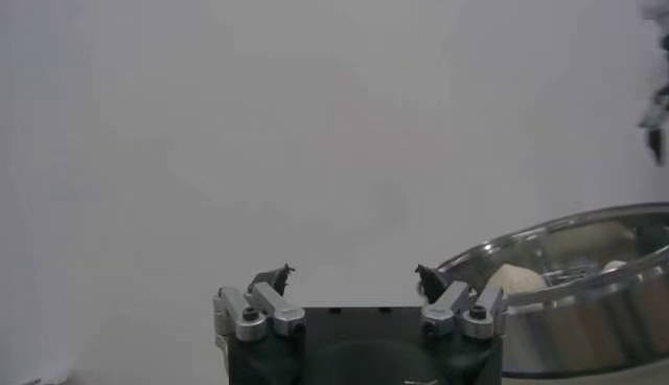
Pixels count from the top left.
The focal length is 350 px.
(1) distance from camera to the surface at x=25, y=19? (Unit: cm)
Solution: Maybe 63.3cm.
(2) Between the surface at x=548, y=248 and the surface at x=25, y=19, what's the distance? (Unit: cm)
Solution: That's roughly 97.5cm.
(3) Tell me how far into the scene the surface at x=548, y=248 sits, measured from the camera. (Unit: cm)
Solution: 48.7cm or so.
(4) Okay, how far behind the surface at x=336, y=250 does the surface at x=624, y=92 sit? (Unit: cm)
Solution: Around 15.8cm deeper.
